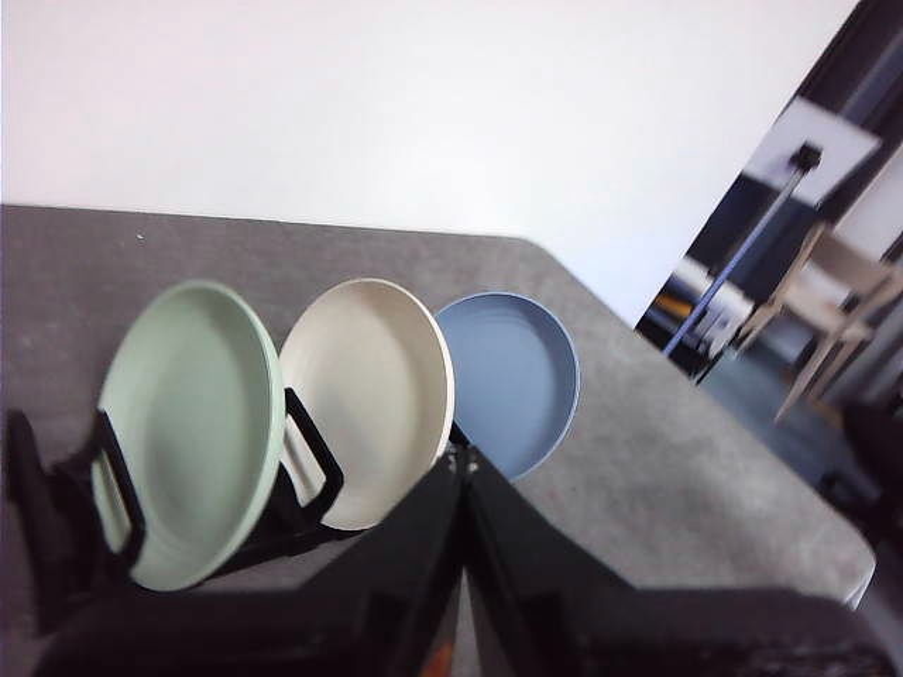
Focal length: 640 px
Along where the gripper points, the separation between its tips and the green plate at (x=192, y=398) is 0.305 m.
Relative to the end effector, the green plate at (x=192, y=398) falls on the left.
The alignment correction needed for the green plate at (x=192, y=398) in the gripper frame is 0.195 m to the left and 0.130 m down.
